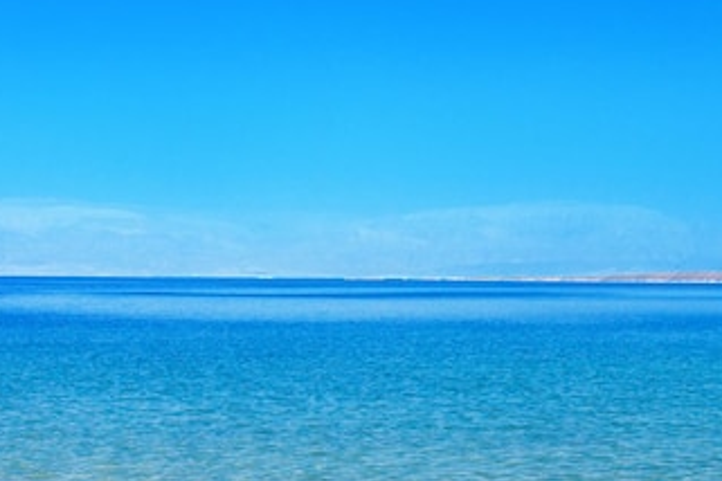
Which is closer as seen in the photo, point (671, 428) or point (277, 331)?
point (671, 428)

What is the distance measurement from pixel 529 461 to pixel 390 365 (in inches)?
1017

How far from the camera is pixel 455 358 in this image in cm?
5318

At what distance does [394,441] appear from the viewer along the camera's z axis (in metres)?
25.7

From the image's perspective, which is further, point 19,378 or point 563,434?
point 19,378

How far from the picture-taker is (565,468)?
2204 centimetres

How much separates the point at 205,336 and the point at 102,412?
134 feet

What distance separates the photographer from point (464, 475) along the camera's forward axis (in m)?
21.3

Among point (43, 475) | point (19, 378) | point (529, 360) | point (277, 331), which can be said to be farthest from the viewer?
point (277, 331)

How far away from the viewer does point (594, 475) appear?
2130 centimetres

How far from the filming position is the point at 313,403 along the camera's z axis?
33.5 m

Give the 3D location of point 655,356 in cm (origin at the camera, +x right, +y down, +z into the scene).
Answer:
(1247, 492, 5500)

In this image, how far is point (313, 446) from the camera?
25.1 meters

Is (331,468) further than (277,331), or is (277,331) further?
(277,331)

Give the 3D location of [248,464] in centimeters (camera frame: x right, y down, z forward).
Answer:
(-197, 392, 2272)

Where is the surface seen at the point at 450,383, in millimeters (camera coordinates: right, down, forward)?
(2792, 4441, 40312)

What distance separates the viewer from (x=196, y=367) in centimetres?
4661

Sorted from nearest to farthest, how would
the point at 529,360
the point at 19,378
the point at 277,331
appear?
the point at 19,378 → the point at 529,360 → the point at 277,331

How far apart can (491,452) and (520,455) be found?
616 mm

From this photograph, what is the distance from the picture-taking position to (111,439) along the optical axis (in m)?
26.4

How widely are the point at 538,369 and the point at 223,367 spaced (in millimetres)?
11262

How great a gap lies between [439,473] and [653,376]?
23548 millimetres

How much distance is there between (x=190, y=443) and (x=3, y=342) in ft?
139
